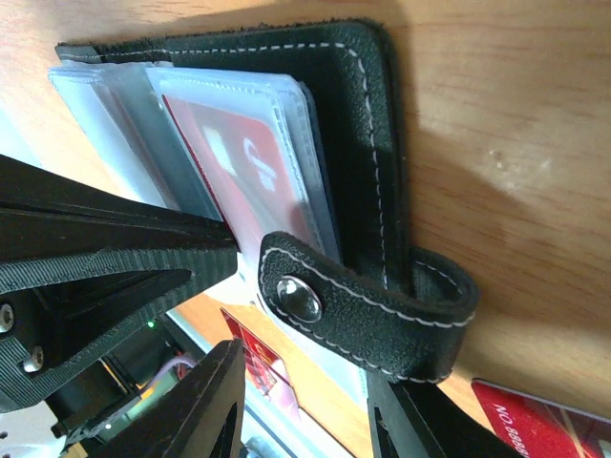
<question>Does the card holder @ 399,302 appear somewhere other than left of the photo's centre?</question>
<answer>Yes.</answer>
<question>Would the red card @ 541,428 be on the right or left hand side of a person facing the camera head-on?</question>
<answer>Left.</answer>
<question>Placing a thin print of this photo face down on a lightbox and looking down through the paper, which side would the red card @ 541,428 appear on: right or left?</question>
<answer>Left.</answer>
